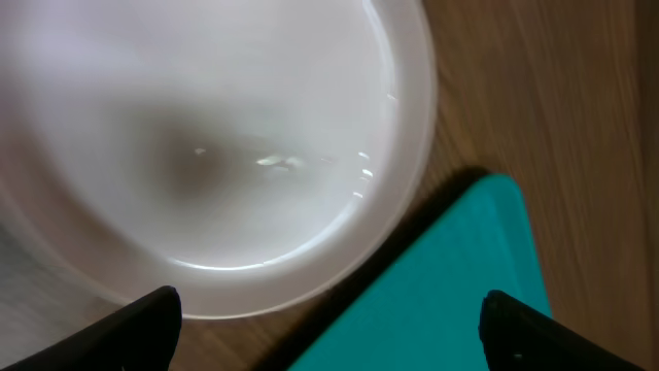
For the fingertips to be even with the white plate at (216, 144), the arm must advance 8.2 centimetres.
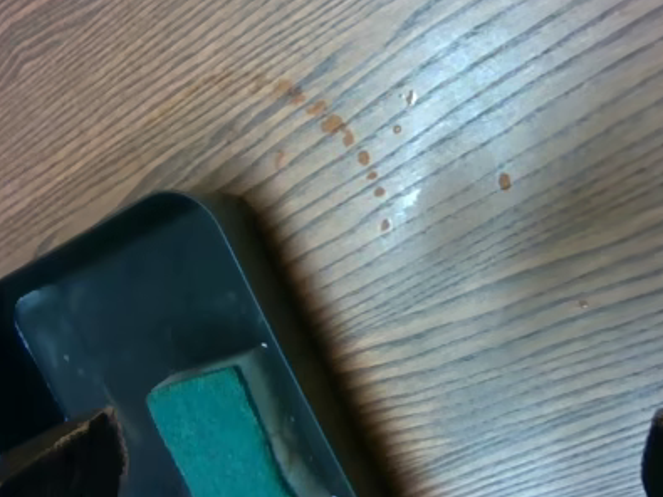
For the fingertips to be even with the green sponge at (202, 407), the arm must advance 12.9 centimetres.
